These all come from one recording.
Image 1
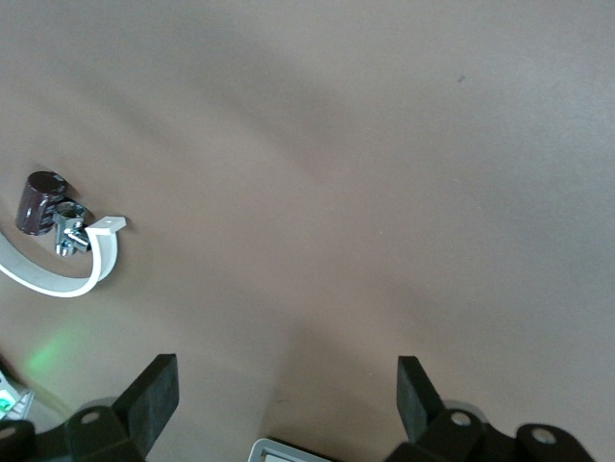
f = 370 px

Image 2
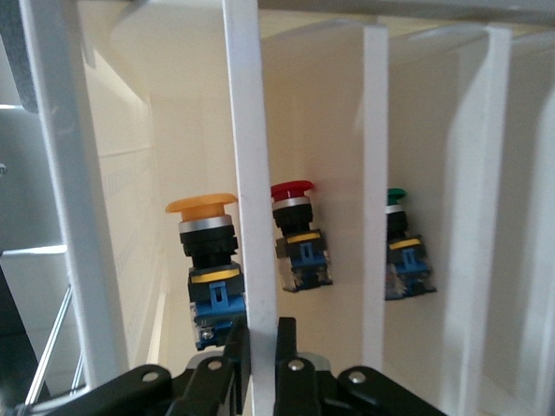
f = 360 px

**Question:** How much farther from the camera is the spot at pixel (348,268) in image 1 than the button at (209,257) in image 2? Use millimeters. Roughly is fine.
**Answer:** 117 millimeters

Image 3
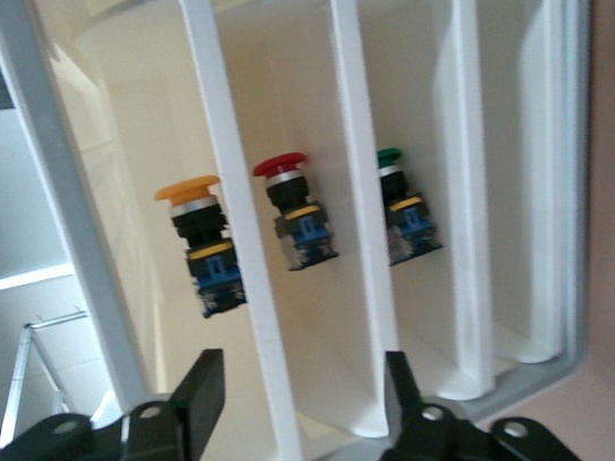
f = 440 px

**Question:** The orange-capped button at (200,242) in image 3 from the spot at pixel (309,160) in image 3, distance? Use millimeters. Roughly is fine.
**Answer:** Approx. 89 millimeters

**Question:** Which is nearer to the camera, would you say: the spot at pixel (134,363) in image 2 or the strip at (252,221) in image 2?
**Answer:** The strip at (252,221) in image 2

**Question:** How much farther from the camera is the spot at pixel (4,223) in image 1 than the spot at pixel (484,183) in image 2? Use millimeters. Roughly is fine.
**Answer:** 201 millimeters

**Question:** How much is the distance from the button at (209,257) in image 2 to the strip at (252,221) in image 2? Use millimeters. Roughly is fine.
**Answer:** Approx. 80 millimeters

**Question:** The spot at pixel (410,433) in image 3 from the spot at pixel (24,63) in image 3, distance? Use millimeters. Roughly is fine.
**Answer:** Approx. 175 millimeters

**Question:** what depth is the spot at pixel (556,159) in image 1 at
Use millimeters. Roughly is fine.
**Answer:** Approx. 242 millimeters

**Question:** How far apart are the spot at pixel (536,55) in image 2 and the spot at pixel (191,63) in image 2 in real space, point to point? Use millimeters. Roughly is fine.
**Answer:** Approx. 215 millimeters

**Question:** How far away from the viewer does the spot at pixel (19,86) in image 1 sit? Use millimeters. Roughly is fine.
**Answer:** Approx. 304 millimeters

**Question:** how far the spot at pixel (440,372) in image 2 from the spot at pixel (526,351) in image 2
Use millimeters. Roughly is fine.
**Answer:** Approx. 66 millimeters

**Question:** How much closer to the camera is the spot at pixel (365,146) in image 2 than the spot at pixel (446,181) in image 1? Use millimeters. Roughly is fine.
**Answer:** 94 millimeters

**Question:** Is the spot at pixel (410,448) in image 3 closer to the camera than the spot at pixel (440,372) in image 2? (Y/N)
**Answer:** Y

